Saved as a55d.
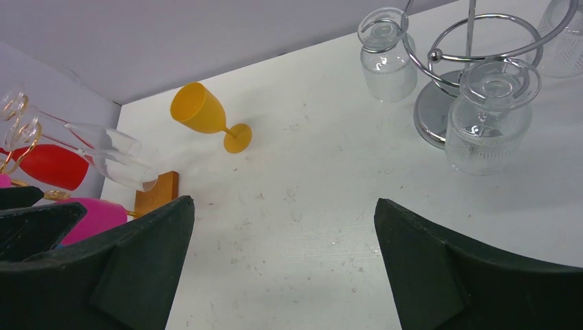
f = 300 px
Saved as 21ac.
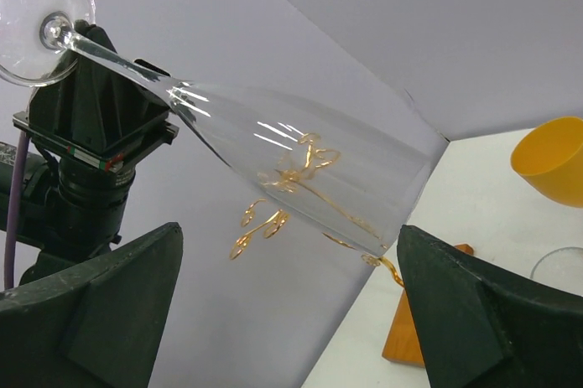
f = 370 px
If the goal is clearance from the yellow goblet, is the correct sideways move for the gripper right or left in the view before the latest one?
right
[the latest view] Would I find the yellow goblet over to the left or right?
right
